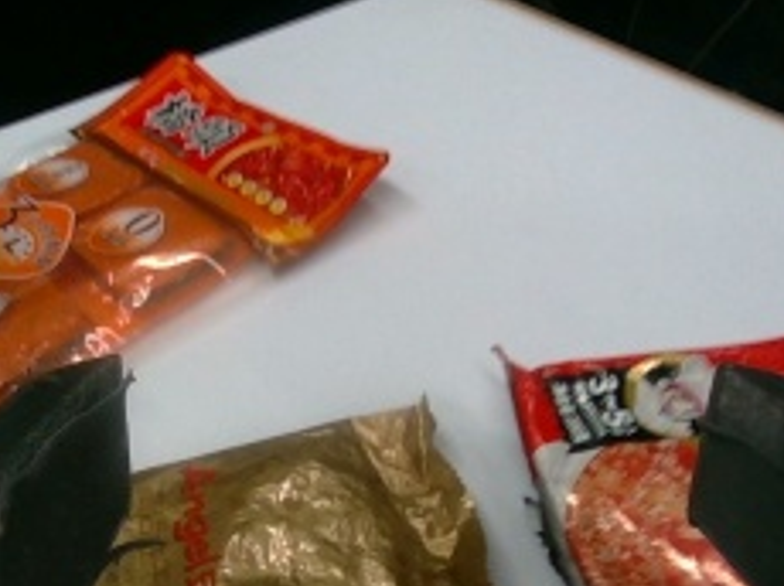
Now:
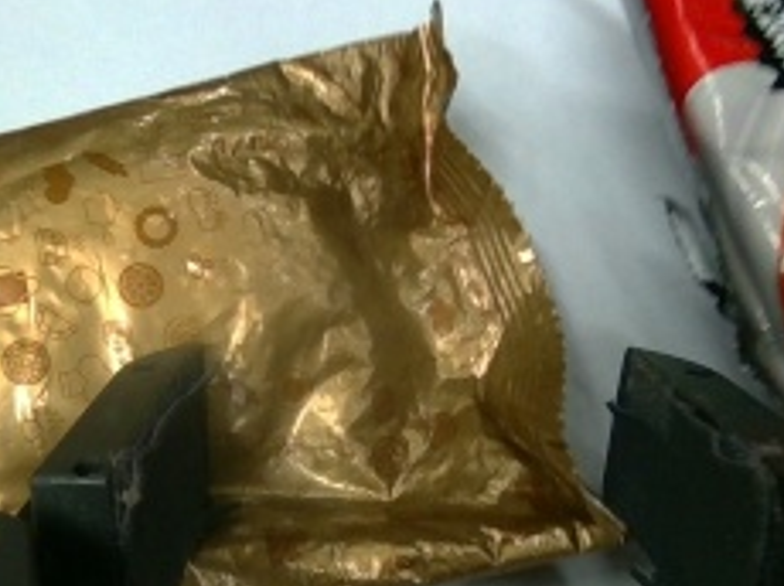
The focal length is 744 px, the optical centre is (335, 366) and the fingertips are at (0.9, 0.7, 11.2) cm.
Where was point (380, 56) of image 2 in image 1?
[396, 418]
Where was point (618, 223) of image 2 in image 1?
[512, 500]
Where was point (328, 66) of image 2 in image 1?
[372, 422]
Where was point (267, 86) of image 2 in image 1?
[345, 430]
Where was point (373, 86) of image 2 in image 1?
[396, 437]
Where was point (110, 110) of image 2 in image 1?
[280, 438]
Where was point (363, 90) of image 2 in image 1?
[391, 439]
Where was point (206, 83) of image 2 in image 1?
[319, 426]
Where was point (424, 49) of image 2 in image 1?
[419, 414]
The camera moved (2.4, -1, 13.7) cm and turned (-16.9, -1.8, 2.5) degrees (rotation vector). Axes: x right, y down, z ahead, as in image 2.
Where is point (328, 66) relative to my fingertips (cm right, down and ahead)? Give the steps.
Match in image 1: (372, 422)
Lens distortion: small
Corrected for the turn = (372, 422) rotated by (16.9, 1.8, -2.5) degrees = (394, 197)
Disparity in y = 197 - 66 = 131 px
Pixels from centre = 197 - 366 = -169 px
Depth = (focal length * move down - pixels from centre * move ahead) / disparity = (744 * (-1) - (-169) * 13.7) / 131 = (-744 - (-2315.3)) / 131 = 1571.3 / 131 = 12.0 cm
Right of the camera = (x - centre x) * depth / focal length = (328 - 335) * 12.0 / 744 = -0.1 cm
Down from the camera = (y - centre y) * depth / focal length = (66 - 366) * 12.0 / 744 = -4.8 cm
From the fingertips = (right, down, depth) - fingertips = (-0.1, -4.8, 12.0) - (0.9, 0.7, 11.2) = (-1.0, -5.5, 0.8) cm
Between the fingers? no
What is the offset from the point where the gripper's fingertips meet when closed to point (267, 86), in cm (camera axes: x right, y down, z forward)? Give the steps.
Match in image 1: (345, 430)
Lens distortion: small
Corrected for the turn = (345, 430) rotated by (16.9, 1.8, -2.5) degrees = (367, 207)
Disparity in y = 207 - 86 = 121 px
Pixels from centre = 207 - 366 = -159 px
Depth = (focal length * move down - pixels from centre * move ahead) / disparity = (744 * (-1) - (-159) * 13.7) / 121 = (-744 - (-2178.3)) / 121 = 1434.3 / 121 = 11.9 cm
Right of the camera = (x - centre x) * depth / focal length = (267 - 335) * 11.9 / 744 = -1.1 cm
Down from the camera = (y - centre y) * depth / focal length = (86 - 366) * 11.9 / 744 = -4.5 cm
From the fingertips = (right, down, depth) - fingertips = (-1.1, -4.5, 11.9) - (0.9, 0.7, 11.2) = (-2.0, -5.2, 0.7) cm
Between the fingers? no
